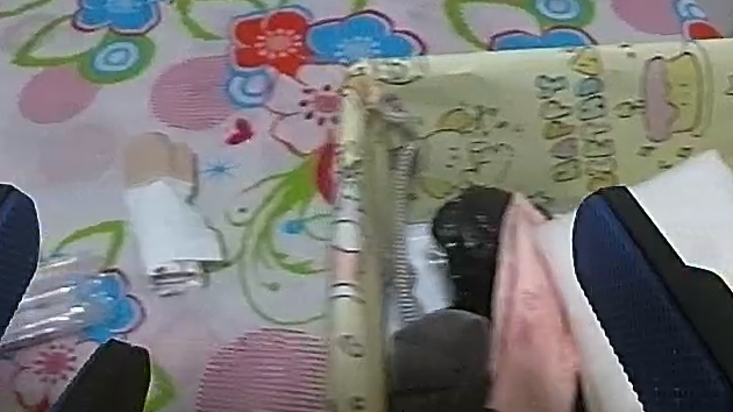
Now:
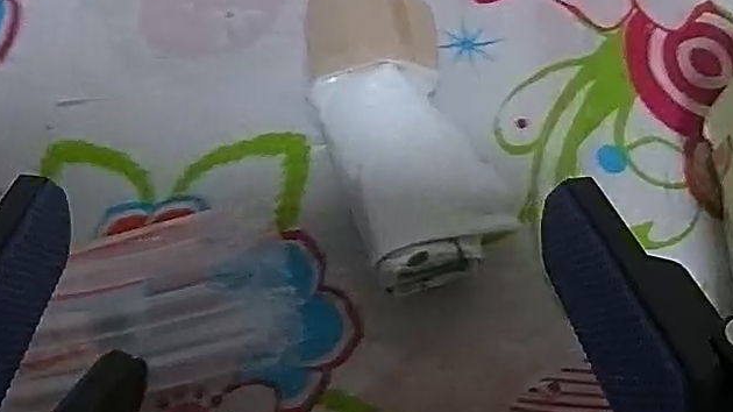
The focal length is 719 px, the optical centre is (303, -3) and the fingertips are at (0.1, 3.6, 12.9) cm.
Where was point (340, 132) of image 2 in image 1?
[135, 217]
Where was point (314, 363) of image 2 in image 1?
[117, 330]
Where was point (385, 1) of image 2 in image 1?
[165, 147]
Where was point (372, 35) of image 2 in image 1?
[154, 166]
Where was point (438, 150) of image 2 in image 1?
[179, 222]
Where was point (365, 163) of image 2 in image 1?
[146, 232]
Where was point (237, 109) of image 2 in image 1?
[89, 209]
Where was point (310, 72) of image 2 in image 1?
[125, 187]
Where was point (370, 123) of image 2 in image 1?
[148, 212]
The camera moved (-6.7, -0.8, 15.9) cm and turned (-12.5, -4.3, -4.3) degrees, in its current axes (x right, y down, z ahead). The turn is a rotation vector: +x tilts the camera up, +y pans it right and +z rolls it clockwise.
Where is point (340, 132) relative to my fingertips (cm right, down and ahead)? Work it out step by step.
In image 1: (135, 217)
Lens distortion: too large to triangulate
Estimated depth ≈ 17.5 cm
Right of the camera = (x − centre x) × depth ÷ focal length = (340 − 303) × 17.5 ÷ 719 = 0.9 cm
Down from the camera = (y − centre y) × depth ÷ focal length = (132 − (-3)) × 17.5 ÷ 719 = 3.3 cm
Offset = (right, down, depth) − fingertips = (0.9, 3.3, 17.5) − (0.1, 3.6, 12.9) = (0.8, -0.3, 4.6) cm
If I closed now, would that point be between the fingertips? no
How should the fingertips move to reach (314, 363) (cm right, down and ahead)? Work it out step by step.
In image 1: (117, 330)
Lens distortion: too large to triangulate
Estimated depth ≈ 14.6 cm
Right of the camera ≈ 0.2 cm
Down from the camera ≈ 8.2 cm
Offset = (right, down, depth) − fingertips = (0.2, 8.2, 14.6) − (0.1, 3.6, 12.9) = (0.1, 4.6, 1.7) cm
If I closed now, would that point be between the fingertips? no
